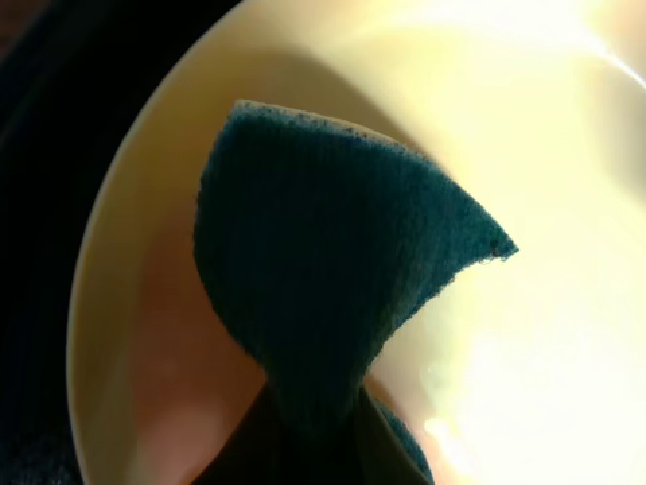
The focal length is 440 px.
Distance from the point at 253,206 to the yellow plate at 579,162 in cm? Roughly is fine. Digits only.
9
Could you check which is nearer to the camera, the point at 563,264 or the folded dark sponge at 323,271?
folded dark sponge at 323,271
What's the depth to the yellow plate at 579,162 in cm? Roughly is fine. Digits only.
12
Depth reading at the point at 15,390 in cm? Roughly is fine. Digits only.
9
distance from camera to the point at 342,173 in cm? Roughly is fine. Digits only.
7
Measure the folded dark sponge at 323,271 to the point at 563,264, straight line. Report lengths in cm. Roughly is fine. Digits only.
8
